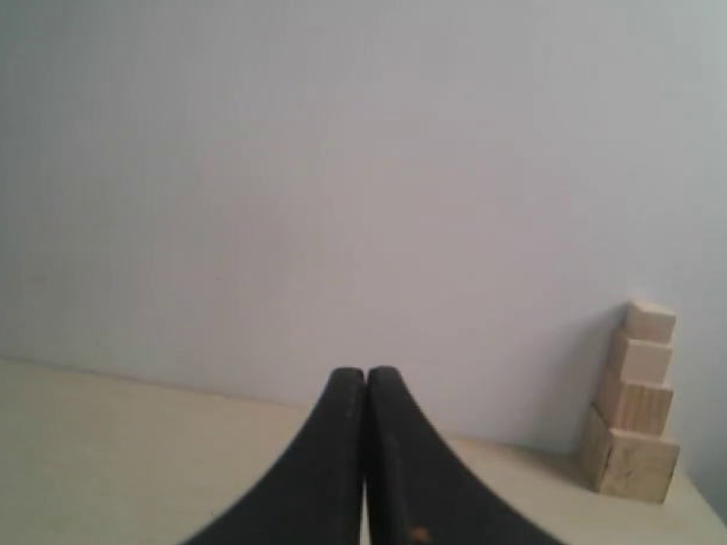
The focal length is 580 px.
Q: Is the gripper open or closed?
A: Closed, or nearly so
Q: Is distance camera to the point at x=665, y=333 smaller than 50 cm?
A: No.
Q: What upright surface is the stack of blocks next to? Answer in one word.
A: Wall
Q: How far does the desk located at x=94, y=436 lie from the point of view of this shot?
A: 66.7 cm.
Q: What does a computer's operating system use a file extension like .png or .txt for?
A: To identify the file type
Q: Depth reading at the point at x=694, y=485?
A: 76.4 cm.
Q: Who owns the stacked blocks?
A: I can't tell from the photo who owns the blocks.
